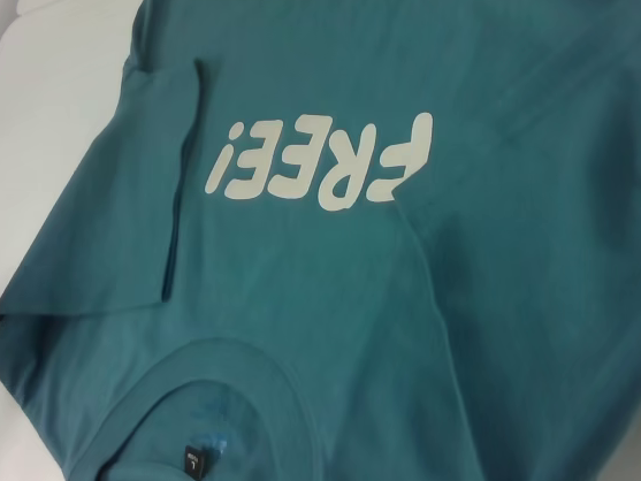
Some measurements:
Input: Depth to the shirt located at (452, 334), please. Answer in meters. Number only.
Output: 0.298
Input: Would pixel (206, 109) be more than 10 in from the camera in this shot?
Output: Yes
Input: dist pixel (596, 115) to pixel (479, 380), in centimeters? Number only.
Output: 12.0
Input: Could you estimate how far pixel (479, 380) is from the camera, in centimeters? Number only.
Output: 28.2
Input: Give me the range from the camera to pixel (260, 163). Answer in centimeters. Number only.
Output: 43.3
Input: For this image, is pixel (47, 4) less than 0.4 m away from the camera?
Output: No
